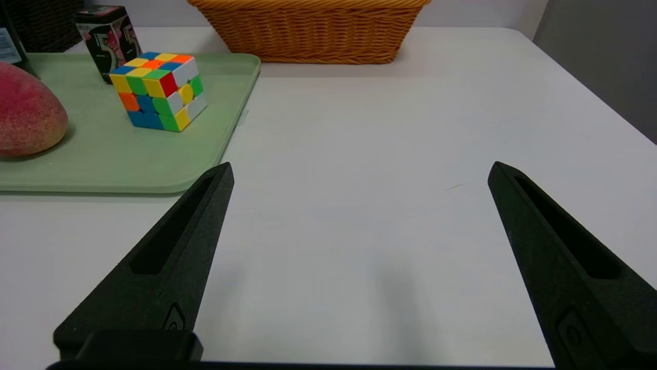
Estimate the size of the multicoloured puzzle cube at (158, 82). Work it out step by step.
Actual size ≈ 8.3 cm
Edges: (144, 53), (182, 130)
Apparent size = sqrt((182 - 144)^2 + (130 - 53)^2) = 86 px
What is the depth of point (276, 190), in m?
0.263
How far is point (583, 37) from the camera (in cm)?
59.7
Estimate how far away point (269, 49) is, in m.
0.433
